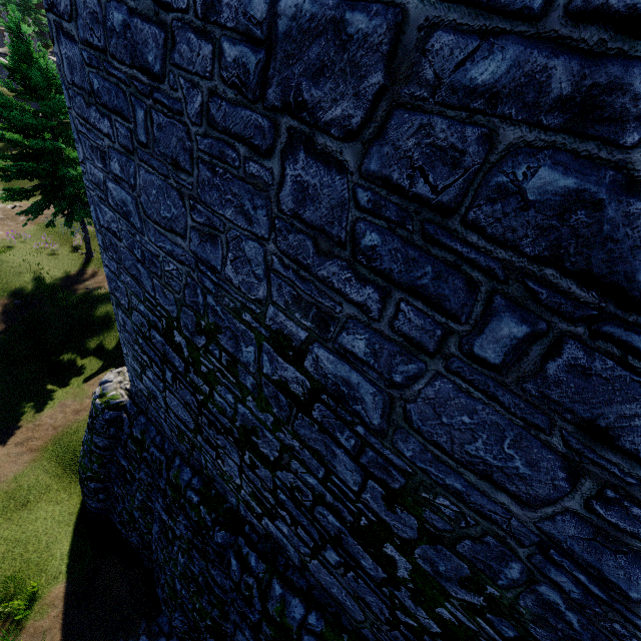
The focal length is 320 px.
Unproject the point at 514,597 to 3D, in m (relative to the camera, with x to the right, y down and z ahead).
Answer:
(1.33, 1.90, 2.20)

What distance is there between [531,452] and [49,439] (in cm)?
1496

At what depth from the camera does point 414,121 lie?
4.96 feet

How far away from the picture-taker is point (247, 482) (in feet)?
15.3

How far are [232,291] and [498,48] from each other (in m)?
2.50

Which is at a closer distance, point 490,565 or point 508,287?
point 508,287

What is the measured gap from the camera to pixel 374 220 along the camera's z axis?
6.01 feet

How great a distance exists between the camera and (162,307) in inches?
170

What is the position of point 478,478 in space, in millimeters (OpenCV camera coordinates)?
(998, 998, 2027)

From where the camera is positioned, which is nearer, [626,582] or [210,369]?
[626,582]

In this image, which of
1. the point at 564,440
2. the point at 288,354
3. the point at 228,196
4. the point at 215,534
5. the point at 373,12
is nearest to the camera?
the point at 373,12

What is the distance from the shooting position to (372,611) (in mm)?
3654

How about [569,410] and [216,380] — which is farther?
[216,380]

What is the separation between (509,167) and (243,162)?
174cm

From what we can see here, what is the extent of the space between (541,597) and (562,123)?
2.70 m

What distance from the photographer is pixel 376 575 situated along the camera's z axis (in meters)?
3.30

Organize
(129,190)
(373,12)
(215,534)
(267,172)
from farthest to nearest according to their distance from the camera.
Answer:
(215,534) → (129,190) → (267,172) → (373,12)

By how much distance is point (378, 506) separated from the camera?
2.83 meters

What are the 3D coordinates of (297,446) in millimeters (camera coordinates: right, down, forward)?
(-235, 1312, 3346)

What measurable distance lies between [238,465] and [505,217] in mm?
4582

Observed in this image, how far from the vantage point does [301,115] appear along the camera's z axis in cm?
188

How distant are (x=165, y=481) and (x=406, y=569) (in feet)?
18.2

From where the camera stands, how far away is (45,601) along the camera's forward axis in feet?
26.2
